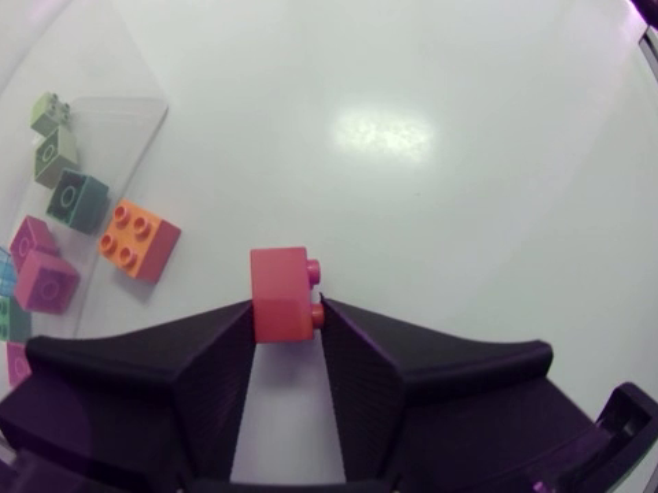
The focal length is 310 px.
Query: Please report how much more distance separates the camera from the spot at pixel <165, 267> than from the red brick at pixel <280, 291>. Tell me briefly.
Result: 4.4 cm behind.
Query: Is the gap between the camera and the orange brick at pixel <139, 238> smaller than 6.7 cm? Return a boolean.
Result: False
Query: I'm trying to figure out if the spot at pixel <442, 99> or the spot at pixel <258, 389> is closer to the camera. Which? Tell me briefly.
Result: The spot at pixel <258, 389> is closer.
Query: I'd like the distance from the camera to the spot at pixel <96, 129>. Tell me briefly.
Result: It's 12.2 cm away.
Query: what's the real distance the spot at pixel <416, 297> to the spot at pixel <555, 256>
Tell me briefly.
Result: Estimated: 8.0 cm.
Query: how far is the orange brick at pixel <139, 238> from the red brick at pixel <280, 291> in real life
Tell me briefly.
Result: I'd say 8.0 cm.
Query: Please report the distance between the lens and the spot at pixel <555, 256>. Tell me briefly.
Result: The camera is 12.7 cm from the spot at pixel <555, 256>.
